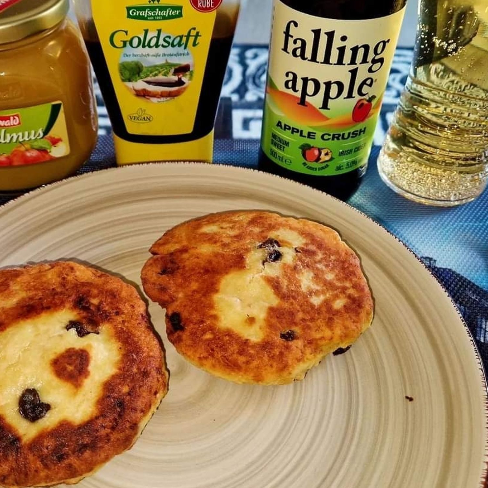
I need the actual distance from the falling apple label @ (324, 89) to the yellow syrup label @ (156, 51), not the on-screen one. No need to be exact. 9 cm
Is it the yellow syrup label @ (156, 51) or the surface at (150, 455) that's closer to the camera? The surface at (150, 455)
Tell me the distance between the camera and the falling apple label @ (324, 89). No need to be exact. 44 cm
